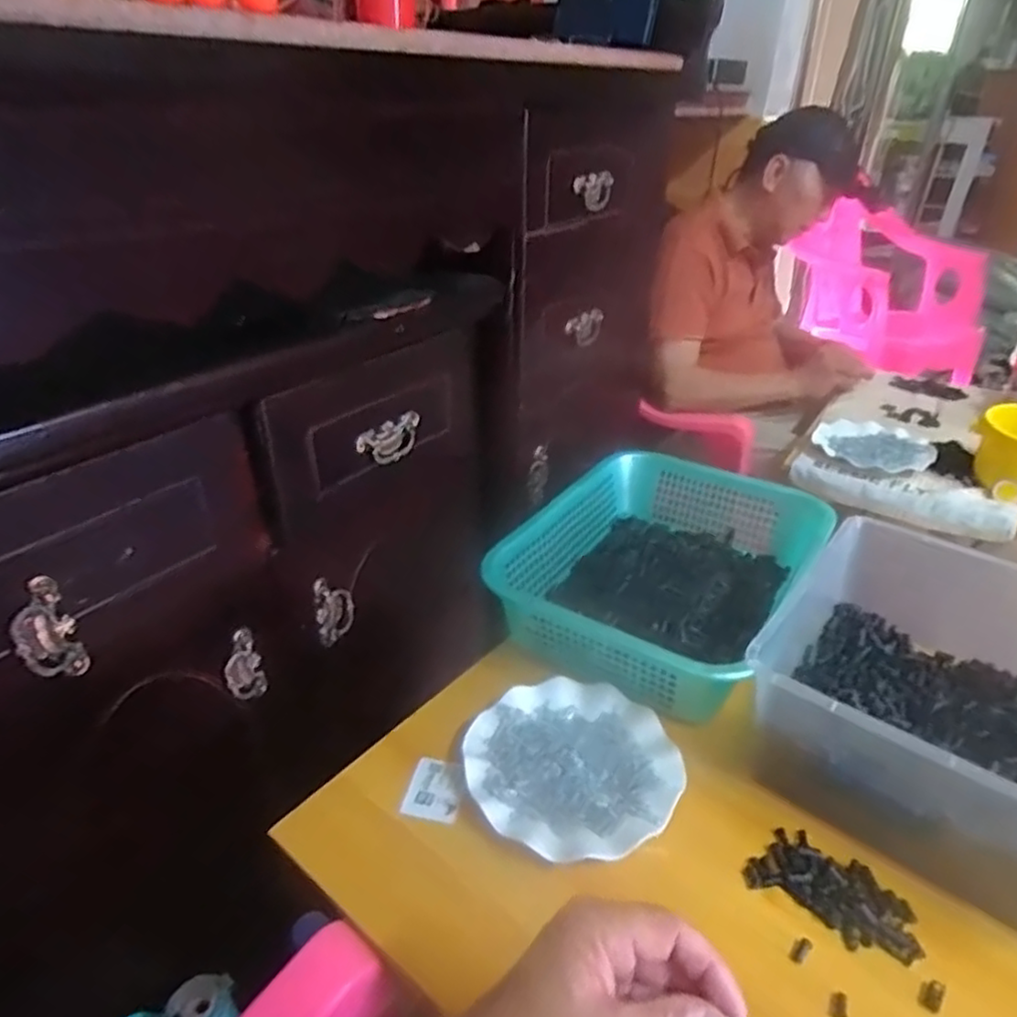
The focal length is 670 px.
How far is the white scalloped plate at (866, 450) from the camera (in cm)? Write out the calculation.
Edges: (811, 436), (936, 457)
Actual size ~ 21.9 cm
Size in pixels = sqrt((936 - 811)**2 + (457 - 436)**2) = 127 px
Distance = focal length * actual size / size in pixels = 670 * 21.9 / 127 = 115.5 cm
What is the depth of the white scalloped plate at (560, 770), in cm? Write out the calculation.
Edges: (462, 767), (685, 767)
Actual size ~ 20.3 cm
Size in pixels = 685 - 462 = 223 px
Distance = focal length * actual size / size in pixels = 670 * 20.3 / 223 = 61.0 cm
